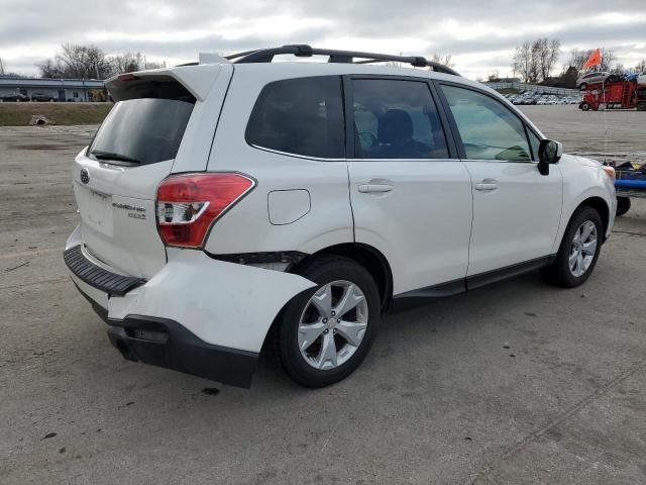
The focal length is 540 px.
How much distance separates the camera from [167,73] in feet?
9.16

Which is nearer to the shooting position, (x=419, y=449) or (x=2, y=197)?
(x=419, y=449)

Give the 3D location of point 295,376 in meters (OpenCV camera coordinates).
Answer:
(-0.15, 0.74, 2.99)

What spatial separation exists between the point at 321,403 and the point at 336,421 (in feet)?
0.63

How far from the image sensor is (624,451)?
8.45 ft

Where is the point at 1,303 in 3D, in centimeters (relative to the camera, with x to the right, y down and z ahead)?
(-262, 50, 440)

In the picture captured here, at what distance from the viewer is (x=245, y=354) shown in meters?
2.61

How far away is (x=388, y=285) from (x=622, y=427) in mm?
1447

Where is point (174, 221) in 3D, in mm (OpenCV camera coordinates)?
(-704, -98, 2553)

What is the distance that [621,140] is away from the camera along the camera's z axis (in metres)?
20.3

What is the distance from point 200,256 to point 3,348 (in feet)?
6.66

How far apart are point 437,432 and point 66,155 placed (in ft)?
56.5

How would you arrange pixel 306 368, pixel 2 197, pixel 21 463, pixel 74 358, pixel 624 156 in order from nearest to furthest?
1. pixel 21 463
2. pixel 306 368
3. pixel 74 358
4. pixel 2 197
5. pixel 624 156

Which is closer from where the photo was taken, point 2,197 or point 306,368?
point 306,368

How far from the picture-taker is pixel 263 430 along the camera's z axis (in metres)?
2.78

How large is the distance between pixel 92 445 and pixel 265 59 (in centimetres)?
222

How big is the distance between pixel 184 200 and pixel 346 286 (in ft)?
3.52

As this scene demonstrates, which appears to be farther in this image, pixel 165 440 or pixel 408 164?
pixel 408 164

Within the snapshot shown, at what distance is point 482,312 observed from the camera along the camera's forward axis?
434 cm

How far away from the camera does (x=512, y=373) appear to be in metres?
3.34

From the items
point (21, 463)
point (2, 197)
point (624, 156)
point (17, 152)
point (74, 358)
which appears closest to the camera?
point (21, 463)

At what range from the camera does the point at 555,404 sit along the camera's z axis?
9.79 ft

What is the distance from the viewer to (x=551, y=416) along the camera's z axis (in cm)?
287
